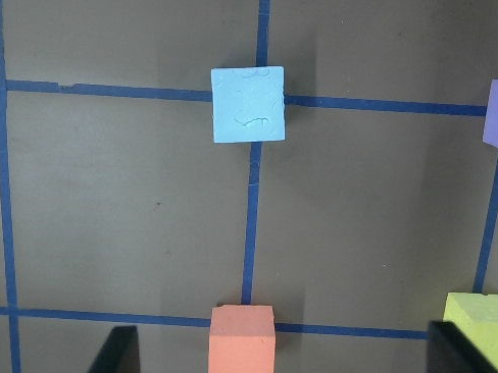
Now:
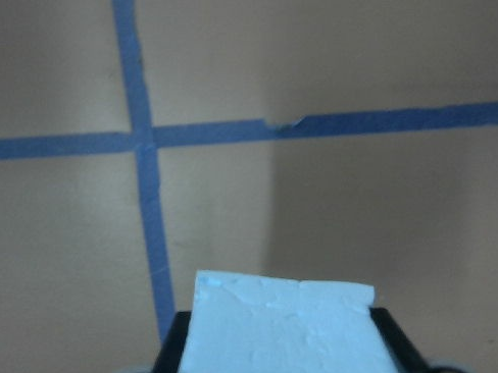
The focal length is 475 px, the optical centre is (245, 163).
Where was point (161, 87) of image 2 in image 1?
[11, 61]
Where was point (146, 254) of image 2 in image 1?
out of view
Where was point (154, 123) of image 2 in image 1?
[6, 78]
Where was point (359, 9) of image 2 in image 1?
[100, 39]
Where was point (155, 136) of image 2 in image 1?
[6, 84]
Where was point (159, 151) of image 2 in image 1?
[7, 92]
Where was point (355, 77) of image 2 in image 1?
[98, 69]
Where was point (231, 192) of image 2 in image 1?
[40, 115]
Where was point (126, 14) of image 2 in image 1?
out of view
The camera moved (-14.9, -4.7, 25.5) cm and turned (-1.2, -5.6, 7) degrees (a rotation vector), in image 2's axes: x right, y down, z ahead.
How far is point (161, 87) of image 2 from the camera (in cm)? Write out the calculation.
Match in image 1: (11, 61)
Lens distortion: small
With the camera's turn undone = (11, 61) rotated by (1.2, 5.6, -7) degrees = (55, 81)
Parallax in x = 55 - 161 = -106 px
Pixels from centre = 55 - 245 = -190 px
Depth = (focal length * move right - pixels from centre * move ahead) / parallax = (475 * (-14.9) - (-190) * 25.5) / (-106) = (-7077.5 - (-4845)) / (-106) = -2232.5 / (-106) = 21.1 cm
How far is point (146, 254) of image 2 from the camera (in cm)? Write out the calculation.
Match in image 1: out of view, so can't triangulate
Depth: about 22.4 cm
